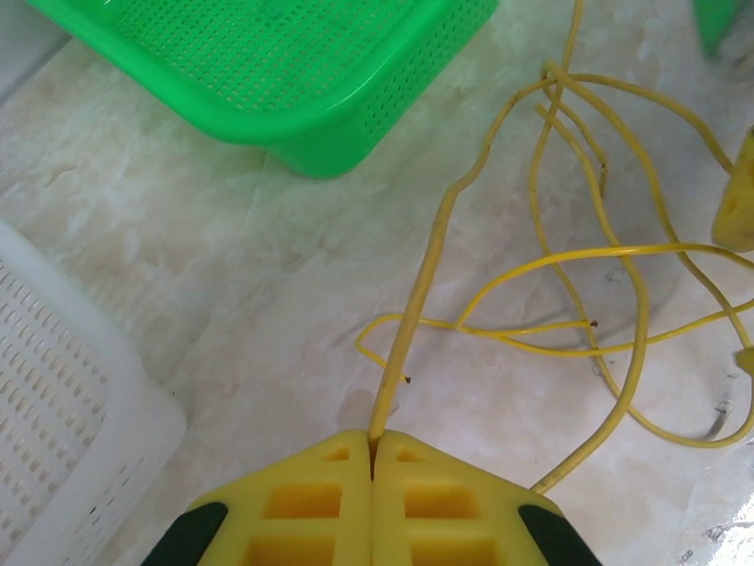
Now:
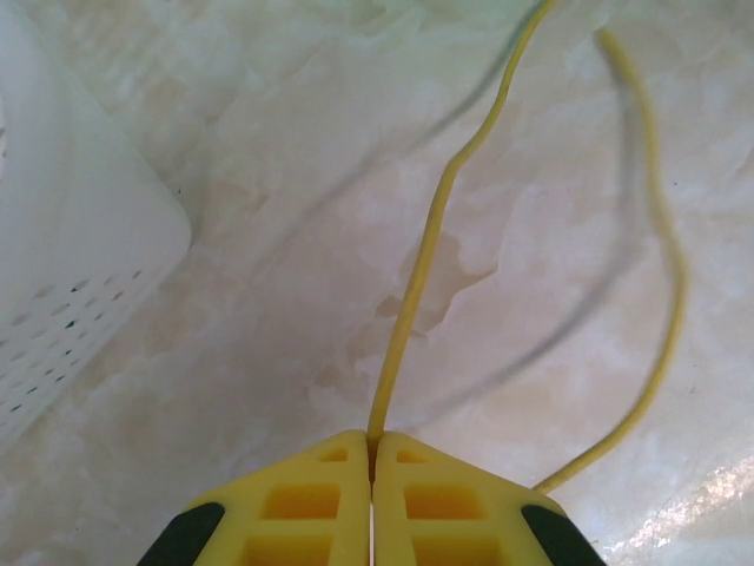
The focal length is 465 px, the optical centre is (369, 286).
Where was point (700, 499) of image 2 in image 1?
hidden
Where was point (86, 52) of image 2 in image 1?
[98, 306]
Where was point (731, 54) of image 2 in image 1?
[499, 256]
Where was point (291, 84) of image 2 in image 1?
[246, 308]
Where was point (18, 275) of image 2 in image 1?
[114, 458]
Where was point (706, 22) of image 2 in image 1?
[482, 241]
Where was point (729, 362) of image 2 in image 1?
[550, 437]
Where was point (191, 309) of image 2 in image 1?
[189, 479]
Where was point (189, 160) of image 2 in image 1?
[179, 369]
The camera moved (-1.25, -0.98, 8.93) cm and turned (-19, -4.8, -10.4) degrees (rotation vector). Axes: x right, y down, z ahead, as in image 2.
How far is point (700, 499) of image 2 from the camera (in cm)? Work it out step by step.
In image 1: hidden, so can't triangulate
Depth ≈ 14.4 cm
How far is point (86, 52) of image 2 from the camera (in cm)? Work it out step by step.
In image 1: (98, 306)
Lens distortion: small
With the camera's turn undone = (98, 306) rotated by (19, 4.8, 10.4) degrees = (149, 104)
Parallax in x = 149 - 86 = 63 px
Pixels from centre = 149 - 369 = -220 px
Depth = (focal length * move right - pixels from centre * move ahead) / parallax = (465 * (-1.25) - (-220) * 8.93) / 63 = (-581.25 - (-1964.6)) / 63 = 1383.35 / 63 = 22.0 cm
